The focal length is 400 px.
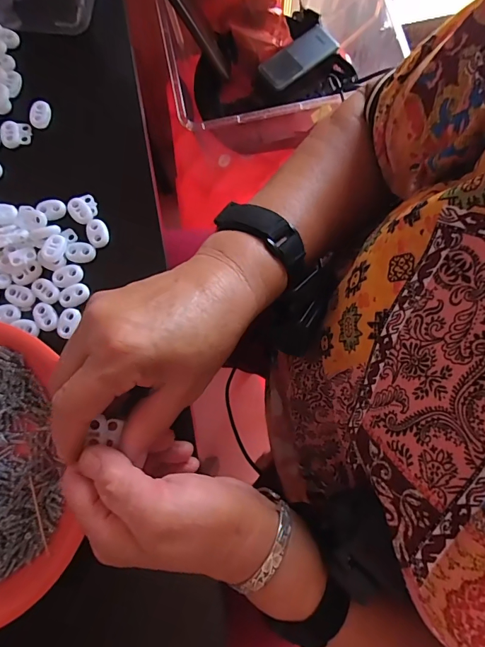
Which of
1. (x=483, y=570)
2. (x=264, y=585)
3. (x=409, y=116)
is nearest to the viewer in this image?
(x=483, y=570)

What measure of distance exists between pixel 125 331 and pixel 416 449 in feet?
0.506

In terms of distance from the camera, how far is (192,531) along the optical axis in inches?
7.44

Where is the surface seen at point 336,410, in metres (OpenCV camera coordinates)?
(0.062, 0.057, 0.262)

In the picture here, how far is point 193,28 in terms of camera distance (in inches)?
22.02

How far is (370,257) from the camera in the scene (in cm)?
22.8

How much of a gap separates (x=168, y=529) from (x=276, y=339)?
139 millimetres

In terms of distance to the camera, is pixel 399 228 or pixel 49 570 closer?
pixel 399 228

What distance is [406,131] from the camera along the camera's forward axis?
0.246 m

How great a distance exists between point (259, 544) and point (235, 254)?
0.162 meters

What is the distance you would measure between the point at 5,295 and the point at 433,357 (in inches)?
11.37

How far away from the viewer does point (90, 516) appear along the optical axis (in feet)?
0.666

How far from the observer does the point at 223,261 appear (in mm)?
240

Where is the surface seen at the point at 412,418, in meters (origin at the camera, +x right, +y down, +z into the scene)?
(0.085, 0.047, 0.198)

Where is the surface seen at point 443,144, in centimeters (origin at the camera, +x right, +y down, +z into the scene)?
(11.2, -10.0, 22.1)

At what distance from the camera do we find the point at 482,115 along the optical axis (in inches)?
7.24

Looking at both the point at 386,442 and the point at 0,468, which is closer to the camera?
the point at 386,442

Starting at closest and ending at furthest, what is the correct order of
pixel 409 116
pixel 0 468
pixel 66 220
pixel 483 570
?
pixel 483 570, pixel 409 116, pixel 0 468, pixel 66 220

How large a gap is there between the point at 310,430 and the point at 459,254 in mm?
166

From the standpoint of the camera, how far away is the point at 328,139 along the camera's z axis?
0.954 ft

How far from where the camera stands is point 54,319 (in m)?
0.290

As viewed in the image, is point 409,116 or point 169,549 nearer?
point 169,549

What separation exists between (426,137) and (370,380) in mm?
145
